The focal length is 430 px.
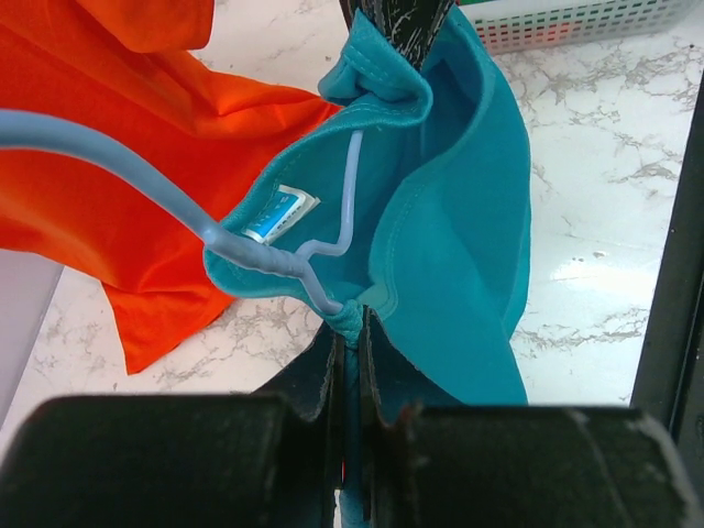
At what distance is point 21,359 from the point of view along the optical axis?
0.594 meters

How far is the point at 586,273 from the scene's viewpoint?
37.6 cm

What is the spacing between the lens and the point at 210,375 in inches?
19.15

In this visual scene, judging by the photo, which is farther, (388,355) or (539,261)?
(539,261)

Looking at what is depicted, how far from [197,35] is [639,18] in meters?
0.369

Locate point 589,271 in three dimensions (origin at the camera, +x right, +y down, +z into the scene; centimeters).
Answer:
(20.2, 0.5, 37.6)

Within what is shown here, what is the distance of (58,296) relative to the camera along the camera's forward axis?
23.70 inches

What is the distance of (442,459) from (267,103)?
0.453 meters

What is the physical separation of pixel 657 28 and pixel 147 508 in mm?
517

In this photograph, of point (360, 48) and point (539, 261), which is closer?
point (360, 48)

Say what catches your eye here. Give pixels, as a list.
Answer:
- thin pale-blue hanger (132, 165)

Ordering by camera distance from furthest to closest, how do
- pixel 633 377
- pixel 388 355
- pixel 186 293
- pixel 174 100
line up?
1. pixel 186 293
2. pixel 633 377
3. pixel 174 100
4. pixel 388 355

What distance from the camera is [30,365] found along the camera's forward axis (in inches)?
23.33

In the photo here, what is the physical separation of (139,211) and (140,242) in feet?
0.160

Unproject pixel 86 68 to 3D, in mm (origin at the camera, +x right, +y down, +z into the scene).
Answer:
(-166, -120, 259)

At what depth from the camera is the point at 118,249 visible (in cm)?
46.8

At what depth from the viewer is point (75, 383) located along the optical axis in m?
0.556

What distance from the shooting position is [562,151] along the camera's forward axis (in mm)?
406
